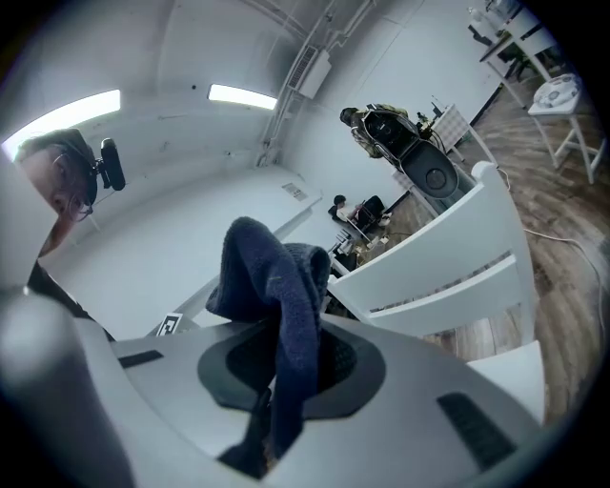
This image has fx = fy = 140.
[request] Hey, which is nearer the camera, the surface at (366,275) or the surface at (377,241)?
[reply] surface at (366,275)
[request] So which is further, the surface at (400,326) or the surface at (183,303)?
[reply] surface at (183,303)
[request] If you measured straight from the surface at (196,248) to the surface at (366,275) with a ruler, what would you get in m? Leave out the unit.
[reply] 1.90
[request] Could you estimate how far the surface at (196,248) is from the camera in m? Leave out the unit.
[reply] 1.55
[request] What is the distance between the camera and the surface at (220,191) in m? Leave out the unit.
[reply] 2.20
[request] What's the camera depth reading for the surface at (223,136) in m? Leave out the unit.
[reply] 2.00
